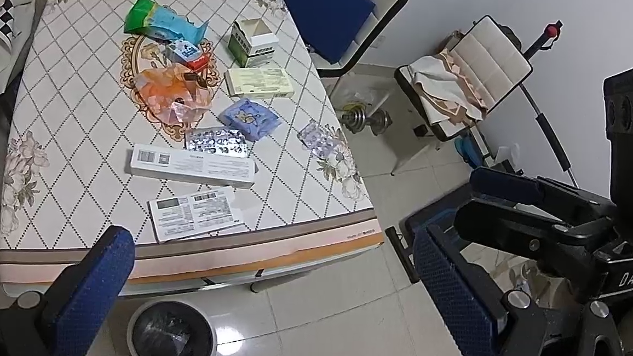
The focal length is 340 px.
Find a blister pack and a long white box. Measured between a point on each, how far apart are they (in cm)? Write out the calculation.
Blister pack: at (216, 140), depth ~ 57.9 cm
Long white box: at (194, 165), depth ~ 53.1 cm
Offset in the image plane ~ 4.7 cm
Depth offset = 57.9 - 53.1 = 4.8 cm
Distance = sqrt(offset in the image plane**2 + depth offset**2) = sqrt(4.7**2 + 4.8**2) = 6.7 cm
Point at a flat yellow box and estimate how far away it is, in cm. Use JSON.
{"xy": [260, 82], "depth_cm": 69.1}
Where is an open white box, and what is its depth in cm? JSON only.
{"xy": [253, 41], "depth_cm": 68.4}
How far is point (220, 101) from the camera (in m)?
0.632
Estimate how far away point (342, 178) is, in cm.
62.2
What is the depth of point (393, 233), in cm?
147.2
